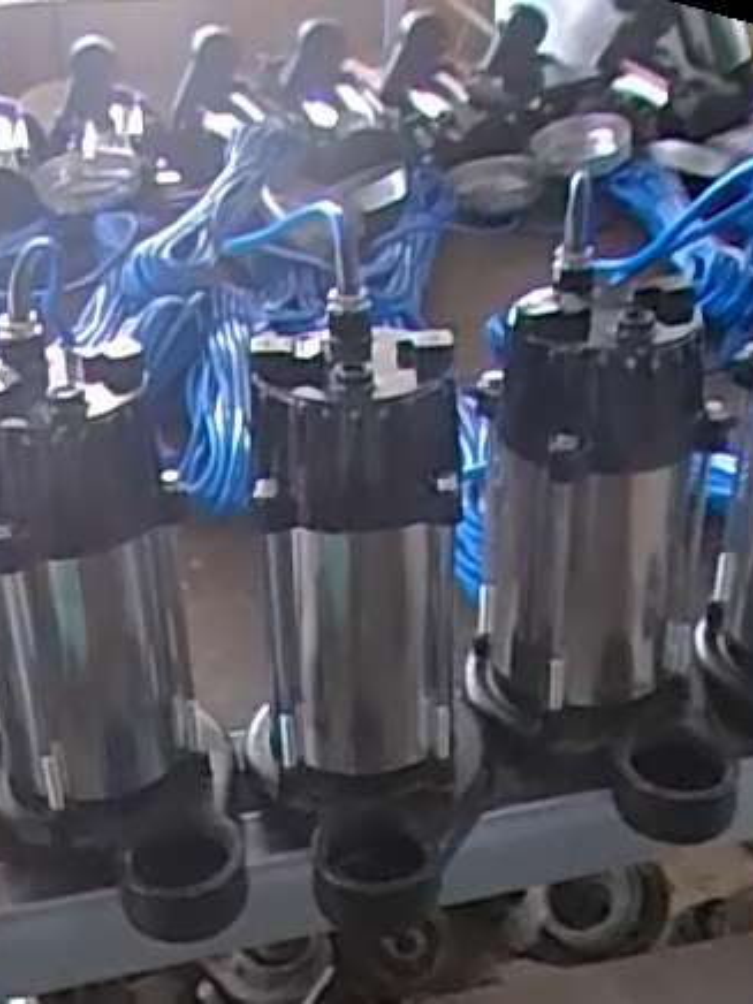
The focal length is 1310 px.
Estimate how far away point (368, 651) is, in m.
0.528
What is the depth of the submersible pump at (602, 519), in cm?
60.7
